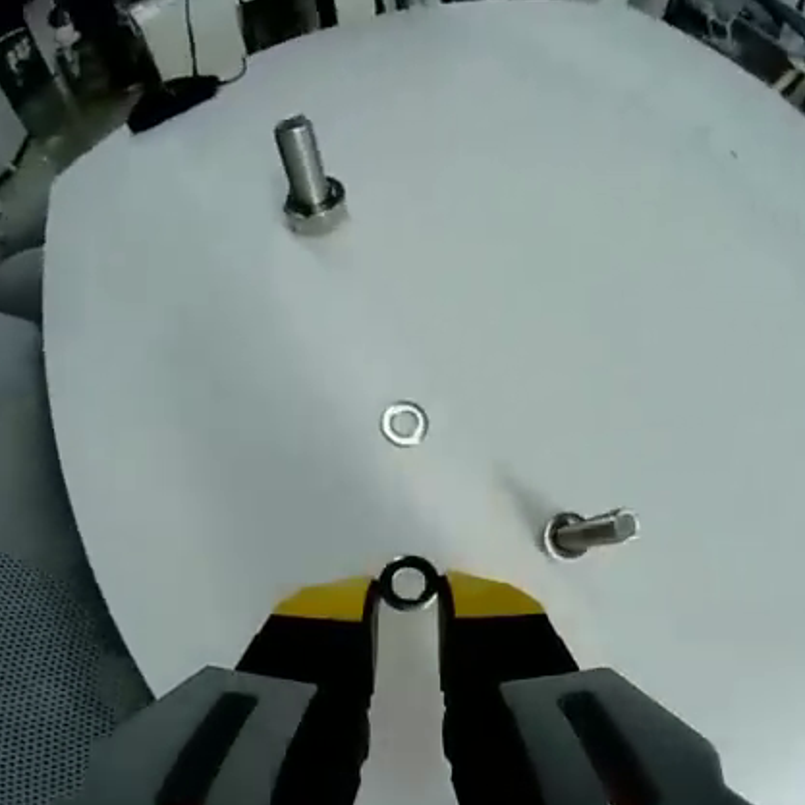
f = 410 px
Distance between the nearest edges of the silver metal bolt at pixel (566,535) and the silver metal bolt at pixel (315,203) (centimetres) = 18 cm
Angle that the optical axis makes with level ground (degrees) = 69 deg
